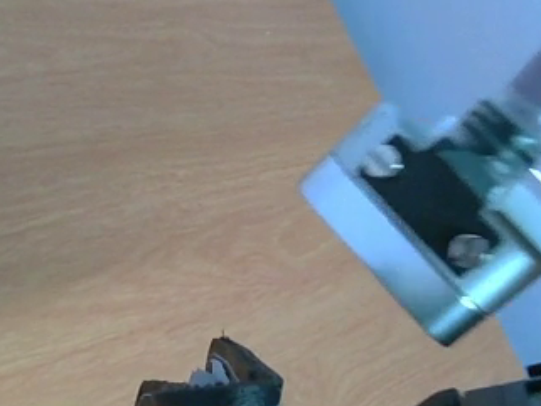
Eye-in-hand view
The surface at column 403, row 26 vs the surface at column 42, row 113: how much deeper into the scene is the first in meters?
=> 0.262
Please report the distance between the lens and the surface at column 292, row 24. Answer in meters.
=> 0.646
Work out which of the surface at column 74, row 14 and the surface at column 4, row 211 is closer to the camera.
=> surface at column 4, row 211
